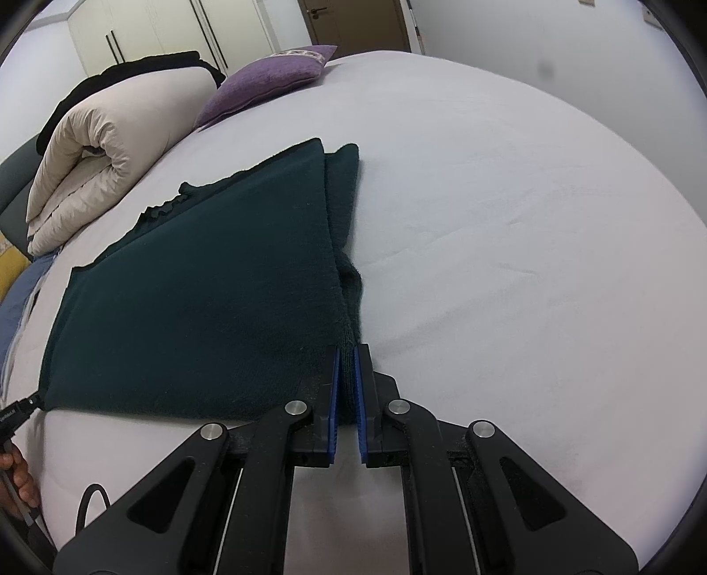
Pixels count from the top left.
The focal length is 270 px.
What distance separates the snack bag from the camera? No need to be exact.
The camera can't see the snack bag from here.
how far away is the purple cushion from the camera in this shot
No need to be exact.
I'd say 24 in.
